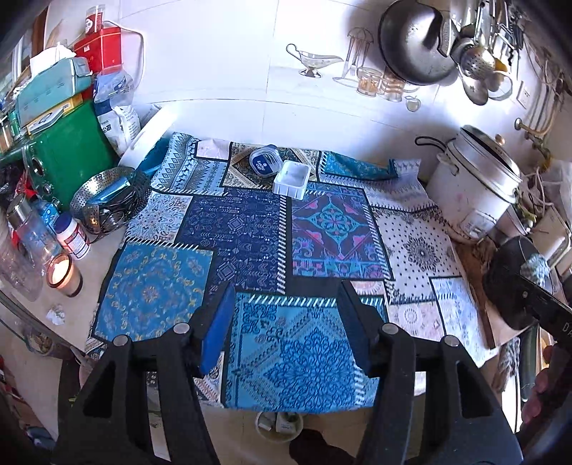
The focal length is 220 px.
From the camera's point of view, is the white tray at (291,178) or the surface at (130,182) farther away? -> The white tray at (291,178)
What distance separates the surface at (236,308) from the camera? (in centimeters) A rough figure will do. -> Roughly 31 centimeters
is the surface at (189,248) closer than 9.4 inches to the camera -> No
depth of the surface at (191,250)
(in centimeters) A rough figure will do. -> Roughly 36 centimeters
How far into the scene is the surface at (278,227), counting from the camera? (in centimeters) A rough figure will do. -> Roughly 43 centimeters
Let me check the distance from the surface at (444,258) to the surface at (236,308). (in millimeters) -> Roughly 481 millimeters
